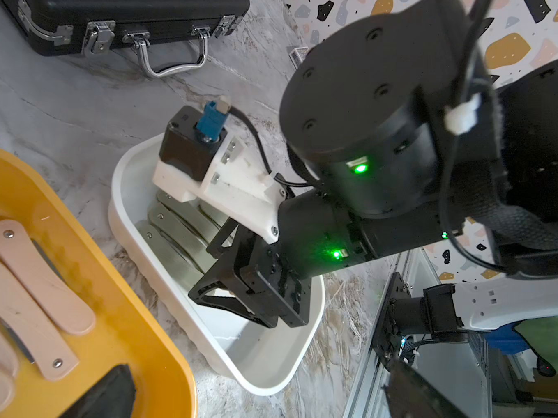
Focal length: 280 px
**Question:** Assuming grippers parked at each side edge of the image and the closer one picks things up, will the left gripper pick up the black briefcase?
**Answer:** Yes.

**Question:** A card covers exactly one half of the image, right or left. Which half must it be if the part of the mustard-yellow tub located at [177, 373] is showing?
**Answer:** Right.

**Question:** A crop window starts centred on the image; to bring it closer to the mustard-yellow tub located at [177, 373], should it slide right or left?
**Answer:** Left.

